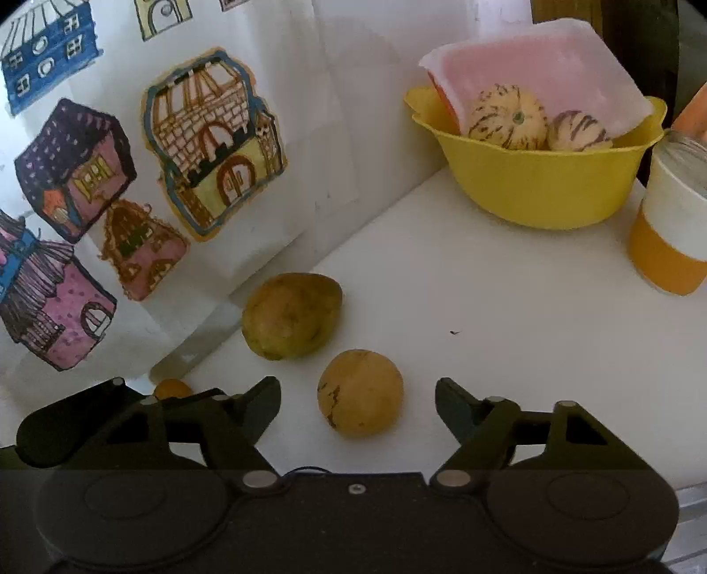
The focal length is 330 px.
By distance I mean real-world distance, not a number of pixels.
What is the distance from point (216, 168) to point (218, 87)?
0.049 meters

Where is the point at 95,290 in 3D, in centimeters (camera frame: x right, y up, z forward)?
(-14.9, 0.8, 14.5)

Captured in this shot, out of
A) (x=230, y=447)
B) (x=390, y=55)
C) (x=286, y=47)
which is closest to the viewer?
(x=230, y=447)

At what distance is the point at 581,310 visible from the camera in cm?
18.5

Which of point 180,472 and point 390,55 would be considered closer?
point 180,472

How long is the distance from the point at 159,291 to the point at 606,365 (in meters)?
0.277

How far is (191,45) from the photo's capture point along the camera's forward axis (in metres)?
0.121

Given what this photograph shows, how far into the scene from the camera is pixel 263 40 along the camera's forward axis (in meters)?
0.147

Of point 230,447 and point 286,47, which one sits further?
point 286,47

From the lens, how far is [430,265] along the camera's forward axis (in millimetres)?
242

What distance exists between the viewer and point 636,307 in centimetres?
17.1

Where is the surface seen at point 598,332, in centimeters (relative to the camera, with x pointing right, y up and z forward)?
(15.7, -1.8, 17.2)

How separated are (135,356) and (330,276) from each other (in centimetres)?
15.8

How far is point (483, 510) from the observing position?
0.151 ft

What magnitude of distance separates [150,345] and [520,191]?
265 millimetres

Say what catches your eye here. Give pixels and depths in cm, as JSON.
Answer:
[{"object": "round yellow fruit", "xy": [360, 392], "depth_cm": 15.5}, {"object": "white worktop", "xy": [486, 309], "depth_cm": 20.6}, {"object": "yellow bowl", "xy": [543, 185], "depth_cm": 17.5}, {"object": "bigger greenish fruit", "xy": [291, 315], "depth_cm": 18.4}]

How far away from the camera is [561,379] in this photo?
0.537 ft

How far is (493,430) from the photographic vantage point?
0.241 ft
